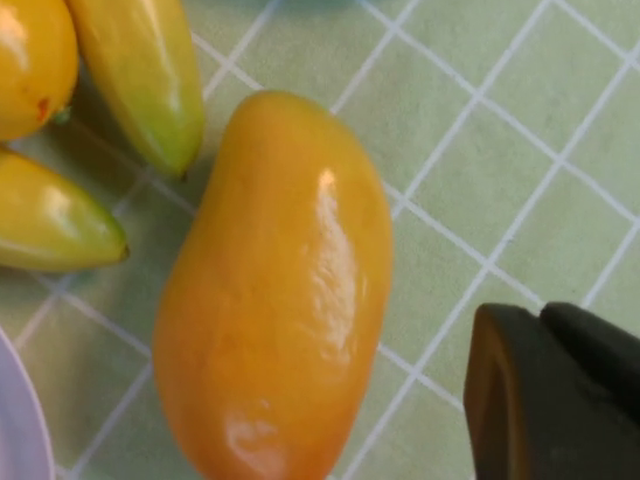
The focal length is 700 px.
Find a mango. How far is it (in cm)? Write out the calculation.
Pixel: (270, 315)
Opposite edges: (172, 267), (382, 319)
Size in the image = sqrt((382 - 172)^2 + (319 - 267)^2) = 216 px
True size: about 6.2 cm
Depth = focal length * true size / size in the image = 700 * 6.2 / 216 = 20.1 cm
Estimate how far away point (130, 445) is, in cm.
24.1
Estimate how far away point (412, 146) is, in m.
0.255
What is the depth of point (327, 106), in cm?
25.1
